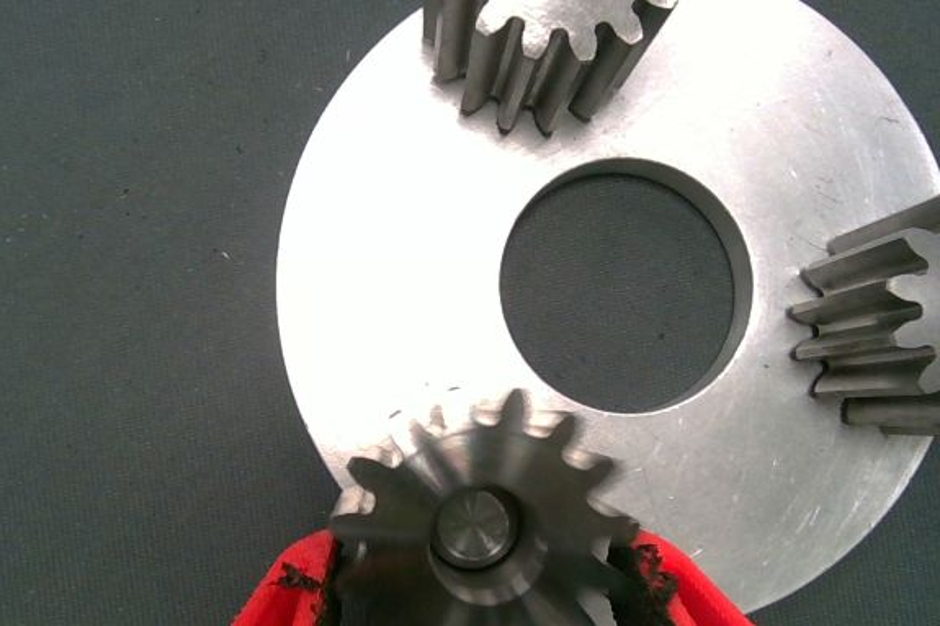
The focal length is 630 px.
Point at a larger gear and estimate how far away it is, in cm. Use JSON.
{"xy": [479, 540], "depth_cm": 8.8}
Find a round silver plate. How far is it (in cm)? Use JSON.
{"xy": [752, 110], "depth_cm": 12.9}
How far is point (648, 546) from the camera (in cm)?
8.5
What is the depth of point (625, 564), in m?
0.085
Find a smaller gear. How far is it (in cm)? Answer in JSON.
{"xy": [872, 317], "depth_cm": 11.1}
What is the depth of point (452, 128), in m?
0.127
